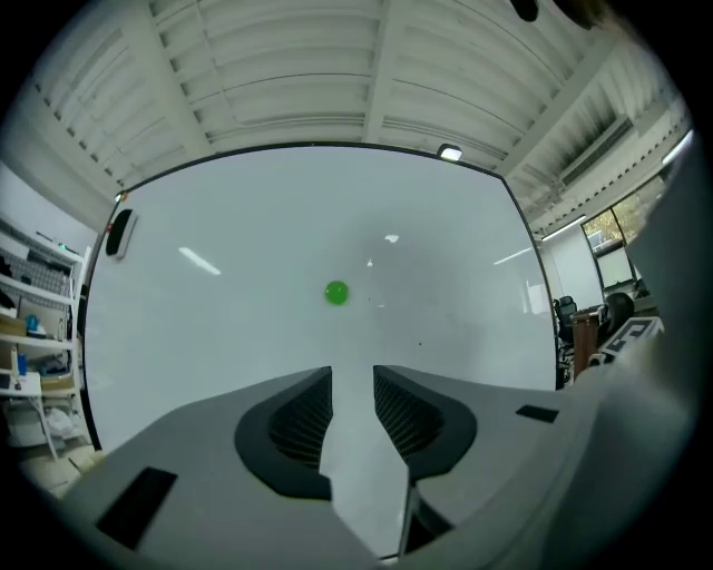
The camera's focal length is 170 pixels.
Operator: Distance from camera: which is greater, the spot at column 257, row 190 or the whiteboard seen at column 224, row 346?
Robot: spot at column 257, row 190
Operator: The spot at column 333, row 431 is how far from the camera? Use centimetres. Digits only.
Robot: 16.9
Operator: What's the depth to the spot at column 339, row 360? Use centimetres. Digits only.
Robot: 19.6
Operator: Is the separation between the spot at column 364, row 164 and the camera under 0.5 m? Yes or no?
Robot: yes
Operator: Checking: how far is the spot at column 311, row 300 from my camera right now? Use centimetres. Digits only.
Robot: 21.3
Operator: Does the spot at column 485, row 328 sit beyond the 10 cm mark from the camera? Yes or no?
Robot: yes
